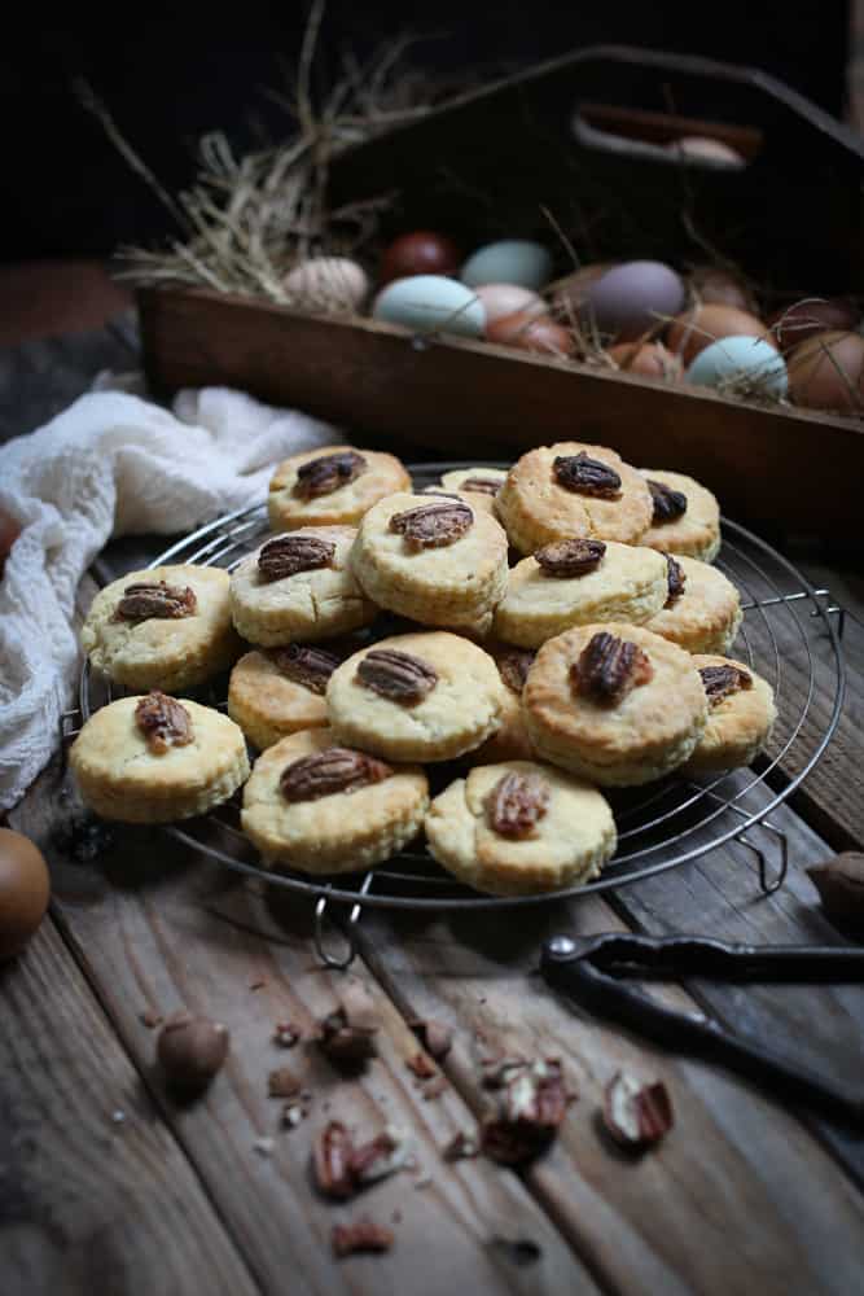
- How far does the wire cooling rack @ (639,813) extend at its longest?
- 11.7 in
- Which object lies further away from the lens, the egg @ (432,305) or the candied pecan @ (330,774)?
- the egg
- How long would the candied pecan @ (330,774) be if I held it up to a ruler?
- 1.5 in
- What's the biggest dimension of the egg @ (432,305)?
- 2.1 in
- How far should the jaws open to grab the biscuit @ (329,814)?
- 2.5 in
- Give me the range from the camera to the biscuit @ (329,814).
- 25.5 in
